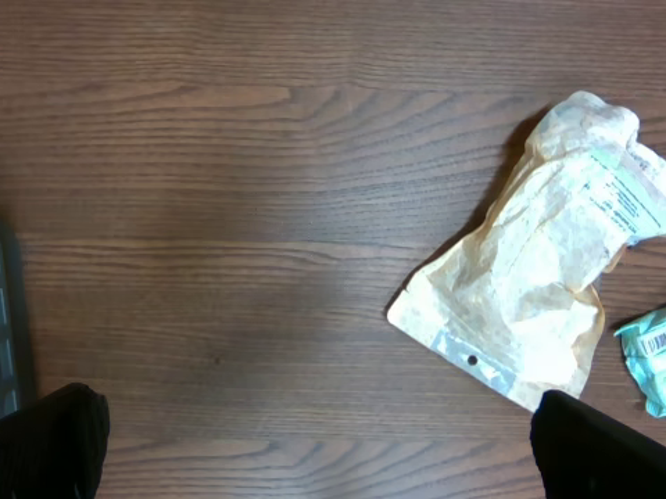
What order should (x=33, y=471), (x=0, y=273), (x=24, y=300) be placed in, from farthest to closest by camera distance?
(x=24, y=300) → (x=0, y=273) → (x=33, y=471)

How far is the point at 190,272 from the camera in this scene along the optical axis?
35.7cm

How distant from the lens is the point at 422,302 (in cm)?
35.6

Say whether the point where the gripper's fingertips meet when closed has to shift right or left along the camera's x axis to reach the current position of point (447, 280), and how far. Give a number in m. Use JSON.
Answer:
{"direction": "right", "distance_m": 0.093}

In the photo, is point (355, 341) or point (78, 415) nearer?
point (78, 415)

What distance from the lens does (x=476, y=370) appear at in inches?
14.04

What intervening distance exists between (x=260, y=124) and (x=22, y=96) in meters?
0.190

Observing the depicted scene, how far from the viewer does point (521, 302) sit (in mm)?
336

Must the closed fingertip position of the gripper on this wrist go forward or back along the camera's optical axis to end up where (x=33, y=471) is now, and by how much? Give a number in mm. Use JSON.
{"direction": "back", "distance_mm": 21}

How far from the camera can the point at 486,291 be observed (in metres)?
0.335

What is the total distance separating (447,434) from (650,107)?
0.315 meters

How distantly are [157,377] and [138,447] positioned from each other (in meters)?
0.060

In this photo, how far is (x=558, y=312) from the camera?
337mm

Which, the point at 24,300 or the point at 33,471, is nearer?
the point at 33,471

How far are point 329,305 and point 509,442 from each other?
0.618 ft

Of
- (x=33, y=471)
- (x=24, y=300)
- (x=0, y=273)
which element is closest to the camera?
(x=33, y=471)

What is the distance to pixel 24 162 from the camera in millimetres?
347

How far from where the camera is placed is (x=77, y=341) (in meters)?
0.353

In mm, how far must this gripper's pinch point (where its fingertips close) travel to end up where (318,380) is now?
279

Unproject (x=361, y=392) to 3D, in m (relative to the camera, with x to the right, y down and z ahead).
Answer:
(0.023, 0.117, 0.367)

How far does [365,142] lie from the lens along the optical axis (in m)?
0.362

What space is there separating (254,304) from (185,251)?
0.229ft

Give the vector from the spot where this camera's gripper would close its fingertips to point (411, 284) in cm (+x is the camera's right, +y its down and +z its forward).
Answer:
(6.6, -0.6, 26.0)

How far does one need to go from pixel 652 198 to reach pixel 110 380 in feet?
1.398

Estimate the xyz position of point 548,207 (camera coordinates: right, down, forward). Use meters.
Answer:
(0.153, -0.030, 0.324)

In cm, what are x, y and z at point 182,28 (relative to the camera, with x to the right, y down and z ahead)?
(-12.0, -17.6, 35.2)

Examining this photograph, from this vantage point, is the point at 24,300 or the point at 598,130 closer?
the point at 598,130
